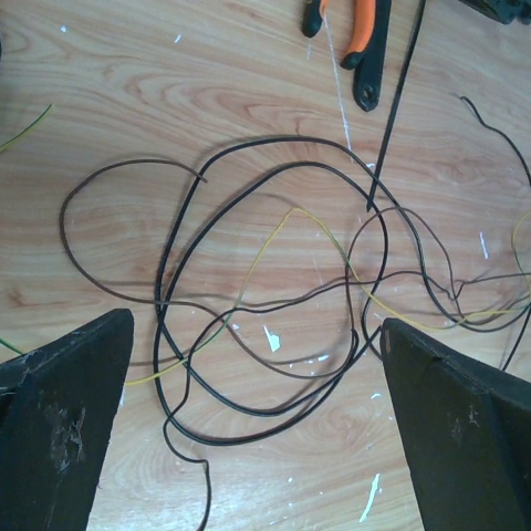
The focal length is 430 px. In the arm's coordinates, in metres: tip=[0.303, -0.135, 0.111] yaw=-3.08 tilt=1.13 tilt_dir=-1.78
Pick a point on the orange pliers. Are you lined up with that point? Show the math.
Orange pliers: at (312, 21)
Where the gripper would land if lowered vertically: (165, 330)
Error right in the picture ≈ 0.086 m
Error up in the picture ≈ 0.217 m
Picture right, in the arm's axes = (cos(yaw), sin(yaw)) = (cos(-3.08), sin(-3.08)) = (-0.998, -0.062)
Picture up, in the arm's axes = (-sin(yaw), cos(yaw)) = (0.062, -0.998)
Move = error right × picture right + error up × picture up = 0.086 × (-0.998, -0.062) + 0.217 × (0.062, -0.998) = (-0.072, -0.222) m
New position = tip + move = (0.303, -0.135) + (-0.072, -0.222) = (0.231, -0.357) m
Distance to move = √((-0.072)² + (-0.222)²) = 0.233 m
Lined up (within 0.02 m)? 0.233 ≥ 0.02, so no
